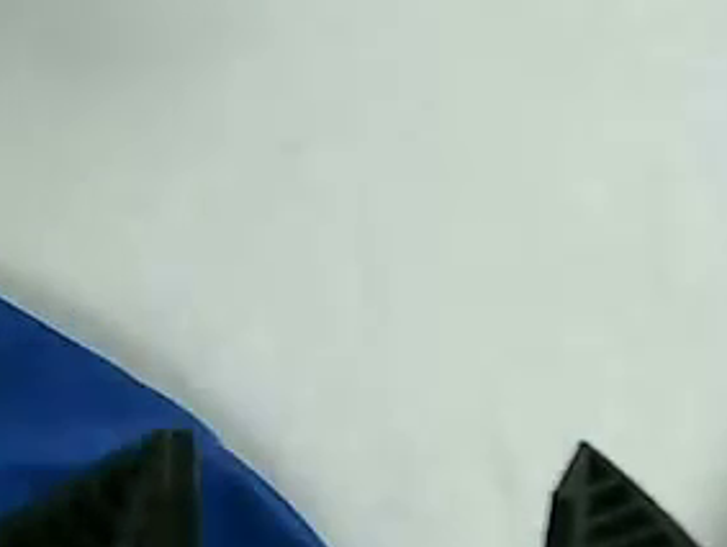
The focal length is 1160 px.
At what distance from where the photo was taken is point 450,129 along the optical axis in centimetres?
22.8

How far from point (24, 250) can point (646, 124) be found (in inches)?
4.84

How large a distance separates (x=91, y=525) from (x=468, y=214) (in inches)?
5.11

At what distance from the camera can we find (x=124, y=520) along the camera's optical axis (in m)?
0.114

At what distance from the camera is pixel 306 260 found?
0.735 ft

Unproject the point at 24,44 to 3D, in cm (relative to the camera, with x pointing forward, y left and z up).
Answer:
(21.9, 6.5, 4.4)

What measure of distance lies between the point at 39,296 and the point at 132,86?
4.4 centimetres

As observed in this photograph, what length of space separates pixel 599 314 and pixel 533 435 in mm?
27

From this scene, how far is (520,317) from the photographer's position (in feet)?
0.750

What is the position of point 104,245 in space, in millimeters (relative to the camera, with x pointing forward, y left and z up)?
(220, 50, 5)

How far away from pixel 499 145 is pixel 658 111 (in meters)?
0.032

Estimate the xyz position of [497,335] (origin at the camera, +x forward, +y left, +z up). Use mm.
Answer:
(228, -26, -12)

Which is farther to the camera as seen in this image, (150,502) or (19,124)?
(19,124)

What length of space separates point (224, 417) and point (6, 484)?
1.70 inches

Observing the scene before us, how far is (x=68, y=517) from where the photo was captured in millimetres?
113

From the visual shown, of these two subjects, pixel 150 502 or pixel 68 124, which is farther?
pixel 68 124

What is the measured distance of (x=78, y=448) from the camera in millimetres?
215

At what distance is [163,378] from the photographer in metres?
0.220

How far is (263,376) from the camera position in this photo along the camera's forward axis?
0.730 ft

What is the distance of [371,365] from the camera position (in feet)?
0.738
